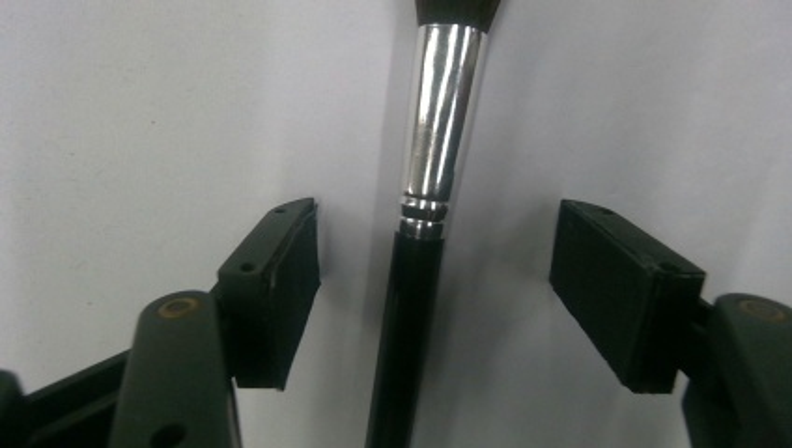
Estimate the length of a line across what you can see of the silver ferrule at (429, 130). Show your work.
Real span ≈ 1.3 cm
Endpoints: (409, 128), (466, 135)
Apparent span = √((466 - 409)² + (135 - 128)²) = 57 px
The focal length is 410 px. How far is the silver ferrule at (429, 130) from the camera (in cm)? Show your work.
Distance from the camera = focal length · real span / apparent span = 410 · 1.3 / 57 = 9.4 cm
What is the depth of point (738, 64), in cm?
9.6
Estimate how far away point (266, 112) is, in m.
0.101
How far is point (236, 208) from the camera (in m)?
0.106
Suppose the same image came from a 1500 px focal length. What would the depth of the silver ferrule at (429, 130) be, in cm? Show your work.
Distance from the camera = focal length · real span / apparent span = 1500 · 1.3 / 57 = 34.2 cm
